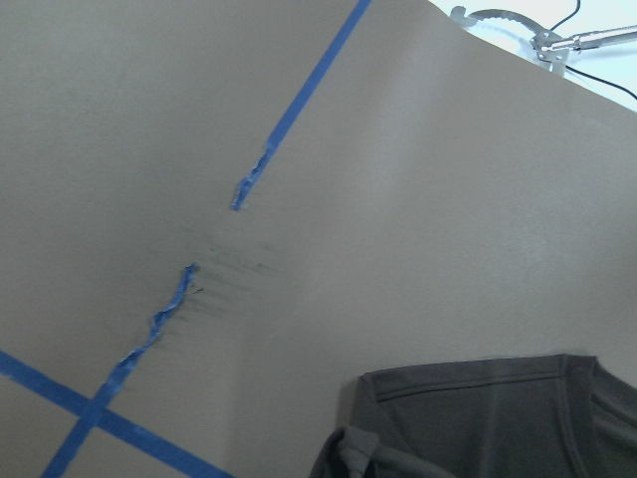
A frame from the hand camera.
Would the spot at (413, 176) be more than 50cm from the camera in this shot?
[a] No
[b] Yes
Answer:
a
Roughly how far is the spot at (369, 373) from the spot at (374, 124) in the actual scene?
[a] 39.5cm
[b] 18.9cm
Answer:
b
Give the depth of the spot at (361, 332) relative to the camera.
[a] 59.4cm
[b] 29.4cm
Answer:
b
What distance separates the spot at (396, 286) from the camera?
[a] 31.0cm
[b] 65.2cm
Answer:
a
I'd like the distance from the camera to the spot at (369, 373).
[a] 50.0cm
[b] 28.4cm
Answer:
b
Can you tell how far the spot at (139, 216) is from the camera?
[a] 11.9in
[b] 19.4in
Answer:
a
